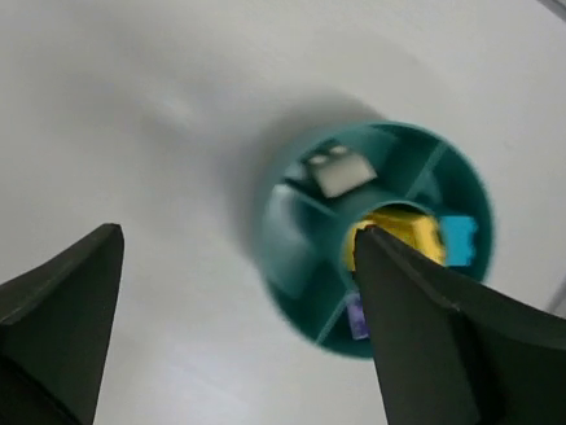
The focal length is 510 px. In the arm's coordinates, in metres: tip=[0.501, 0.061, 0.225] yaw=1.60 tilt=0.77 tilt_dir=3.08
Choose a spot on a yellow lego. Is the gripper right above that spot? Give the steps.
Yellow lego: at (415, 227)
Going straight down, the gripper lands at: (214, 162)
Error right in the picture ≈ 0.113 m
Error up in the picture ≈ -0.030 m
Picture right, in the arm's axes = (cos(yaw), sin(yaw)) = (cos(1.60), sin(1.60)) = (-0.029, 1.000)
Picture up, in the arm's axes = (-sin(yaw), cos(yaw)) = (-1.000, -0.029)
Move = error right × picture right + error up × picture up = 0.113 × (-0.029, 1.000) + (-0.030) × (-1.000, -0.029) = (0.027, 0.114) m
Target = tip + move = (0.501, 0.061) + (0.027, 0.114) = (0.528, 0.175) m
Distance to move = √(0.027² + 0.114²) = 0.117 m
Lined up (within 0.02 m)? 0.117 ≥ 0.02, so no
